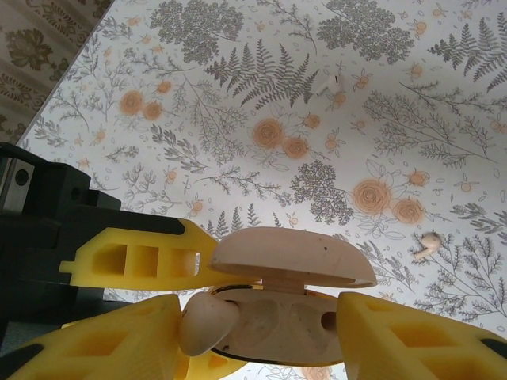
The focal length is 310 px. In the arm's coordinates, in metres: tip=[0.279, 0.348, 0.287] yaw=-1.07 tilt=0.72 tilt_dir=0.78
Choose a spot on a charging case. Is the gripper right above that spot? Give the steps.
Charging case: pixel (285, 261)
Spot straight below the gripper: (262, 306)
Gap right in the image ≈ 0.010 m
Gap up in the image ≈ 0.014 m
Image right, in the arm's axes = (cos(yaw), sin(yaw)) = (cos(-1.07), sin(-1.07)) = (0.480, -0.877)
Image up, in the arm's axes = (-sin(yaw), cos(yaw)) = (0.877, 0.480)
Move = gap right × image right + gap up × image up = 0.010 × (0.480, -0.877) + 0.014 × (0.877, 0.480) = (0.017, -0.002) m
Goal = tip + move = (0.279, 0.348) + (0.017, -0.002) = (0.296, 0.346) m
Distance to move = √(0.017² + (-0.002)²) = 0.017 m
Lined up (within 0.02 m)? 0.017 < 0.02, so yes
